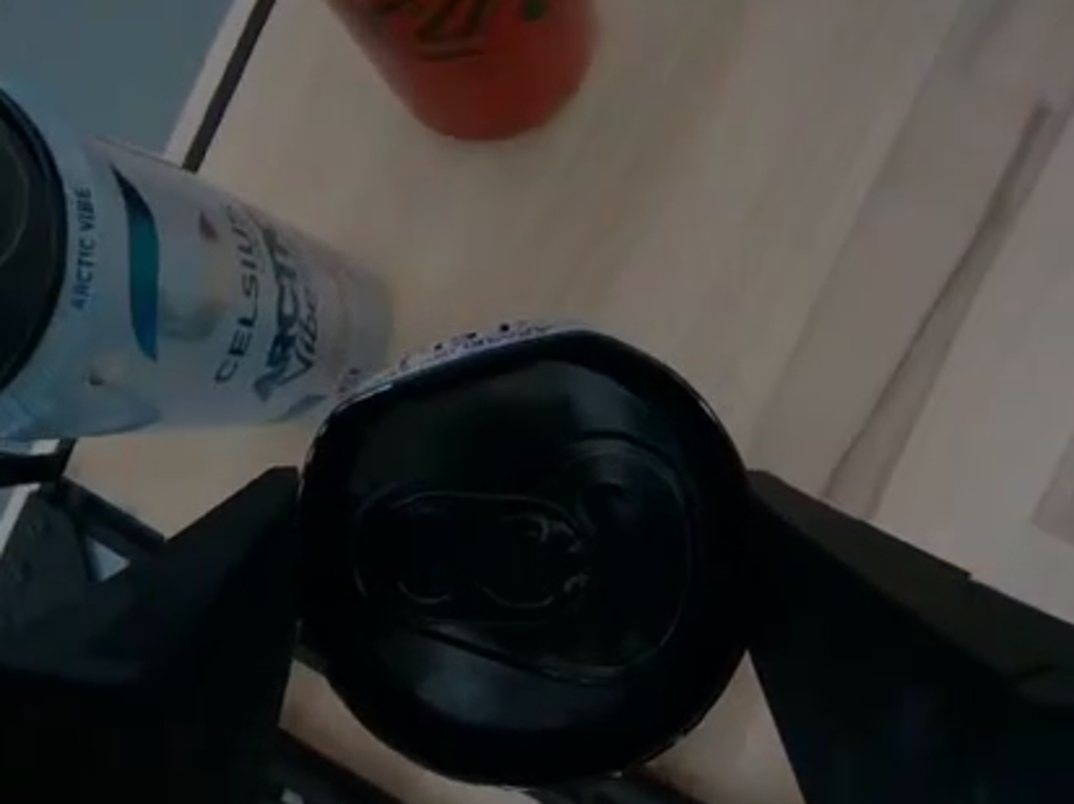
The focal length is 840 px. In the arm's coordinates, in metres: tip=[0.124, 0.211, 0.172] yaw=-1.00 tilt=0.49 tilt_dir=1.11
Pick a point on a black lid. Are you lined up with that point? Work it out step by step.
Black lid: at (518, 545)
Spot straight below the gripper: (538, 518)
Offset right in the image: about 0.000 m
Offset up in the image: about -0.002 m
Image right, in the arm's axes = (cos(yaw), sin(yaw)) = (cos(-1.00), sin(-1.00)) = (0.540, -0.841)
Image up, in the arm's axes = (-sin(yaw), cos(yaw)) = (0.841, 0.540)
Move = offset right * image right + offset up * image up = 0.000 * (0.540, -0.841) + (-0.002) * (0.841, 0.540) = (-0.002, -0.001) m
New position = tip + move = (0.124, 0.211) + (-0.002, -0.001) = (0.122, 0.210) m
Length of the move = sqrt((-0.002)^2 + (-0.001)^2) = 0.002 m
Lined up (within 0.02 m)? 0.002 < 0.02, so yes
